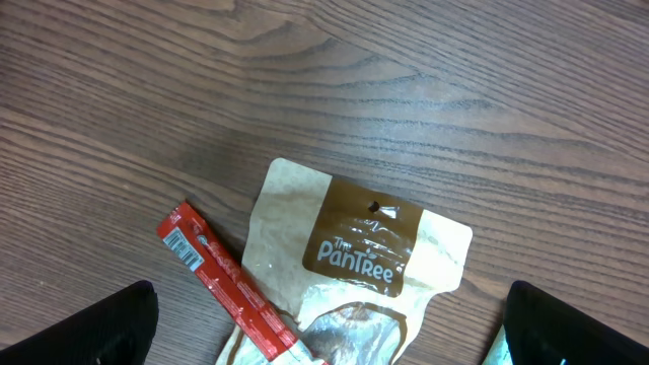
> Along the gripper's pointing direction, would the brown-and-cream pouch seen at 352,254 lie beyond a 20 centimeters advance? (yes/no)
No
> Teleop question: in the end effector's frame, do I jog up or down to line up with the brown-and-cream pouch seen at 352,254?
It's down in the gripper's frame.
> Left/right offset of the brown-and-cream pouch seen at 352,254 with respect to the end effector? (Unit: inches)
Approximately 0.7 inches to the right.
